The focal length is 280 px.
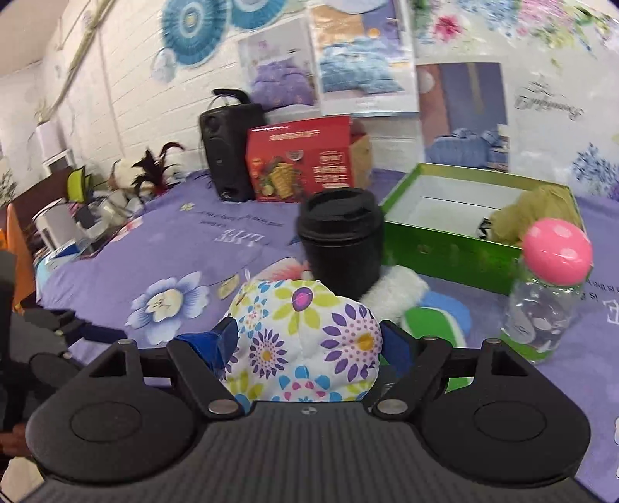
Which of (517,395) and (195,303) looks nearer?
(517,395)

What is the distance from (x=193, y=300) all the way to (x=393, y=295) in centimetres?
25.5

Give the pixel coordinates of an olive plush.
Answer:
[530,217]

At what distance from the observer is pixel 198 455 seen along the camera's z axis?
4.0 centimetres

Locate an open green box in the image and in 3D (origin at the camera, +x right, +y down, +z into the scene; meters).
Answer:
[445,248], at (0.149, -0.005, 0.294)

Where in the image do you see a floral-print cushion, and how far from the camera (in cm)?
(310, 341), 11.8 cm

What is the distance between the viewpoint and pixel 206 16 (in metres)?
0.538

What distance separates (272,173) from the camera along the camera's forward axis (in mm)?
562

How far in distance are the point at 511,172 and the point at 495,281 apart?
0.944 ft

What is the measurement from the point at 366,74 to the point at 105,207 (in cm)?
77.0

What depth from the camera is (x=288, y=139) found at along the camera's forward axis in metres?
0.518

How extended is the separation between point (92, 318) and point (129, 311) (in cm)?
8.7

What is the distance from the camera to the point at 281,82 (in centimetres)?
57.3

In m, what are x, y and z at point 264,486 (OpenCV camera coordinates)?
(-0.007, 0.038, 0.035)

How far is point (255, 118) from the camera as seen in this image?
23.54 inches

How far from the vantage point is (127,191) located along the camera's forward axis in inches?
29.04

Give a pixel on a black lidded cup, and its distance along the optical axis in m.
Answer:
[341, 240], 0.234 m

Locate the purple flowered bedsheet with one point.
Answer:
(174, 255)

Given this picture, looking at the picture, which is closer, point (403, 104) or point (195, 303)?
point (195, 303)

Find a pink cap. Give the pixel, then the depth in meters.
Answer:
(549,279), 0.155 meters

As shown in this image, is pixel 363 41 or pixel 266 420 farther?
pixel 363 41

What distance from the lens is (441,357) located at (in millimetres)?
78

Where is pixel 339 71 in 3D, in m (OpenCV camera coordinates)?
(0.059, -0.360, 0.492)
